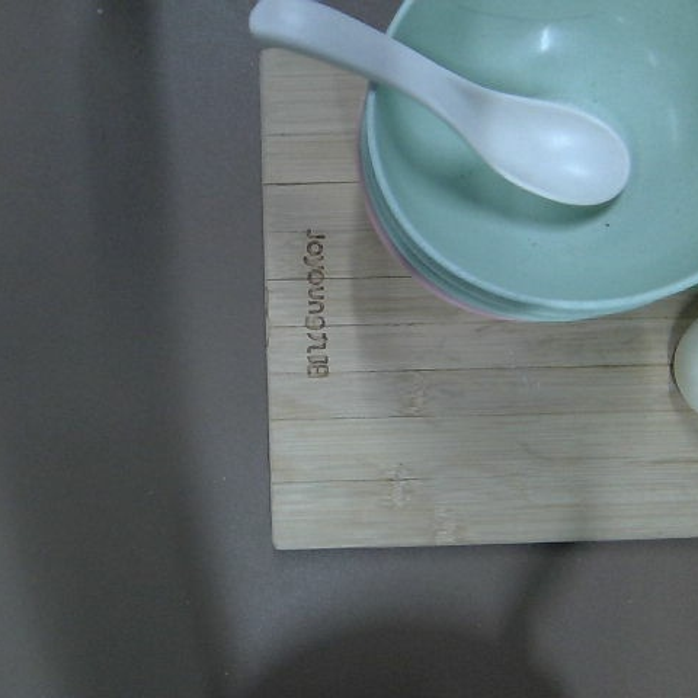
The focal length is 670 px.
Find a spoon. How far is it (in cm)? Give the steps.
Position in the image: (551, 149)
Opposite edges: (251, 26), (626, 180)
Apparent size = √((626 - 251)² + (180 - 26)²) = 405 px
True size ≈ 15.3 cm
Depth = focal length × true size / apparent size = 670 × 15.3 / 405 = 25.3 cm
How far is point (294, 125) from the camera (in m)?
0.323
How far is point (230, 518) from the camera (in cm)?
34.0
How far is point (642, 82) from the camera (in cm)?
25.3
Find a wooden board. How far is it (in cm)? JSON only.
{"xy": [454, 428], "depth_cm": 33.1}
